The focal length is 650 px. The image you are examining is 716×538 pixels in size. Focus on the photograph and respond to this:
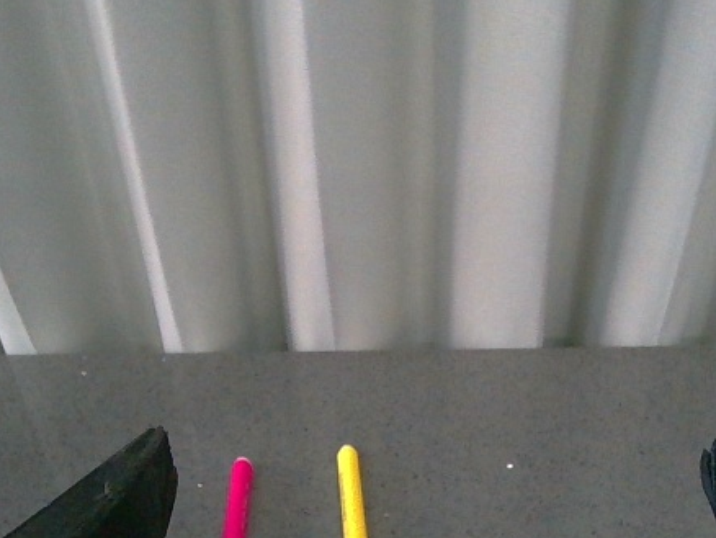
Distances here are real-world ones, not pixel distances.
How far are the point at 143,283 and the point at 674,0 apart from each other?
53.1cm

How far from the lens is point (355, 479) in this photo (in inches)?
18.72

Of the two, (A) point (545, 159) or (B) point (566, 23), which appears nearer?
(B) point (566, 23)

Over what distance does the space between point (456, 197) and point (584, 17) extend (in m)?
0.182

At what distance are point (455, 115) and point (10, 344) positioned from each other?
0.495 meters

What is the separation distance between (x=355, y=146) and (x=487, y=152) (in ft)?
0.380

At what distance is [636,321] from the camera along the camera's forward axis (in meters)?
0.644

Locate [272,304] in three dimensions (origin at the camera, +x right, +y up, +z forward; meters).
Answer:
(-0.089, -0.038, 0.682)

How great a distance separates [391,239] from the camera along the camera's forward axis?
0.636 m

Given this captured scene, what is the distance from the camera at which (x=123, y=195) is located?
599mm

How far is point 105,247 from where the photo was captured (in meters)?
0.670

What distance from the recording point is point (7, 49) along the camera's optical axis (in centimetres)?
55.4

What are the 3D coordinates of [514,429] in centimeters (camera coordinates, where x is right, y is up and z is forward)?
(13.1, -13.4, 53.5)

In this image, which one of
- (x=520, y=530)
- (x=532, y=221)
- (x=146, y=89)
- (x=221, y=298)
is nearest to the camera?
(x=520, y=530)

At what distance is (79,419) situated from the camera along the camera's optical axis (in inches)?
22.41

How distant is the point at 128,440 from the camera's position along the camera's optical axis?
21.35 inches

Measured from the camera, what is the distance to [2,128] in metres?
0.572

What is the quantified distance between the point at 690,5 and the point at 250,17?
34.5cm

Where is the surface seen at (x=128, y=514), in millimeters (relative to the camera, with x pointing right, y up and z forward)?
(-30, -32, 83)

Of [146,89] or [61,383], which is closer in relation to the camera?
[146,89]

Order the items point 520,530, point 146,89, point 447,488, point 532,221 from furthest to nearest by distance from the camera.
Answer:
1. point 532,221
2. point 146,89
3. point 447,488
4. point 520,530

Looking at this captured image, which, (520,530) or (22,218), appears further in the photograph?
(22,218)

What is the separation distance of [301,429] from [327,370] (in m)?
0.087
